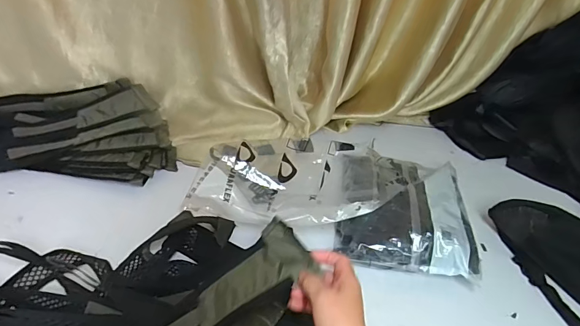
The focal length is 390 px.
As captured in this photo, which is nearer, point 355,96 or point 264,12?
point 264,12

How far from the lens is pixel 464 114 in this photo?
1.03 m

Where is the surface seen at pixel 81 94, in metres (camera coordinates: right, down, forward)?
(-0.478, -0.158, 0.890)

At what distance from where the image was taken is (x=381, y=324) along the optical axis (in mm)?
606

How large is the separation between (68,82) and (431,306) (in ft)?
2.92

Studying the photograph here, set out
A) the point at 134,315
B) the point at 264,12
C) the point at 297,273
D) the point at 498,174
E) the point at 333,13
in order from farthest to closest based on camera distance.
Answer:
the point at 498,174 > the point at 333,13 > the point at 264,12 > the point at 134,315 > the point at 297,273

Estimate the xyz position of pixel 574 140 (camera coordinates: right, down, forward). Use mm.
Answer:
(693, -56, 946)

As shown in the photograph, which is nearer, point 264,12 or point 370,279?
point 370,279

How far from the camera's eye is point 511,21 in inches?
36.65

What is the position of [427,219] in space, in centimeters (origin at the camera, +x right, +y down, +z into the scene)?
(24.2, 9.9, 68.5)

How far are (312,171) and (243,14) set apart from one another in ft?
1.23

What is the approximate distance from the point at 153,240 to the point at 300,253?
30.9 centimetres

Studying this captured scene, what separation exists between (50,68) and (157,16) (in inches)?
10.36

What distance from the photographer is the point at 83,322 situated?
1.690 ft

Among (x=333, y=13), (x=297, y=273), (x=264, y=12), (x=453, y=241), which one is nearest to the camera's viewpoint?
(x=297, y=273)

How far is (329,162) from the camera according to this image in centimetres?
78.7

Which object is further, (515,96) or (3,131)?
(515,96)

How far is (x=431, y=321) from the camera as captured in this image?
2.022ft

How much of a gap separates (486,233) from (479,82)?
44.5 centimetres

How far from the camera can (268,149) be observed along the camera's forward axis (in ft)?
2.86

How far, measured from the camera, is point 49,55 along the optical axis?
0.84m

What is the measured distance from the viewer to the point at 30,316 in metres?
0.51

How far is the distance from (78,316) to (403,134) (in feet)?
2.71
